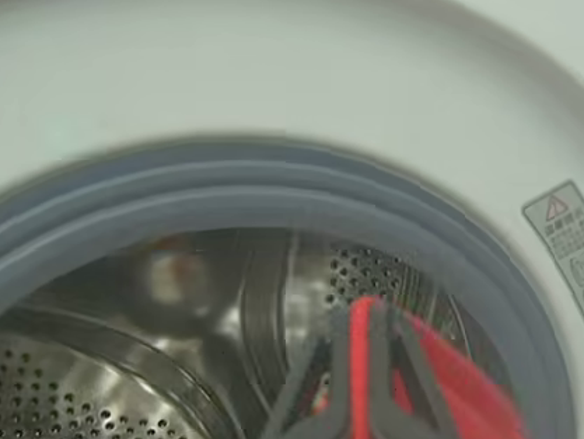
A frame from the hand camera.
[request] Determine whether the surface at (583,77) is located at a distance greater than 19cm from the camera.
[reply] Yes
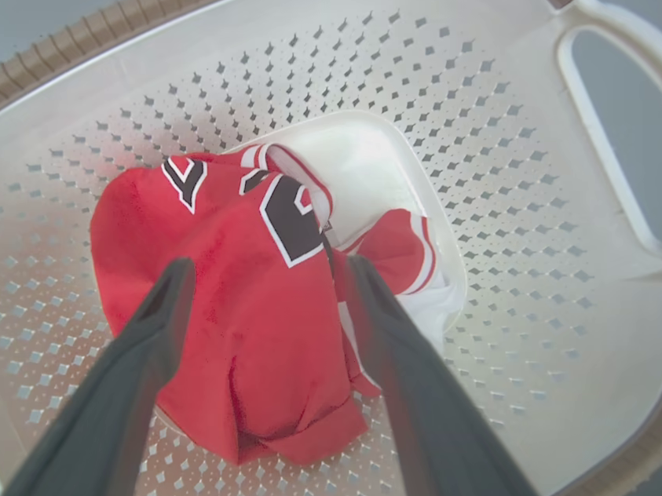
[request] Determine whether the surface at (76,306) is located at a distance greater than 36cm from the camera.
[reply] No
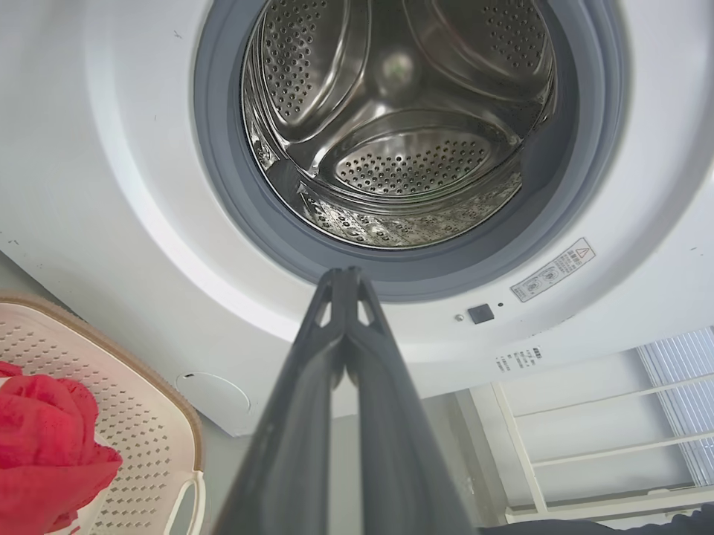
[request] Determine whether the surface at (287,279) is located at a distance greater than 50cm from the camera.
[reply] No
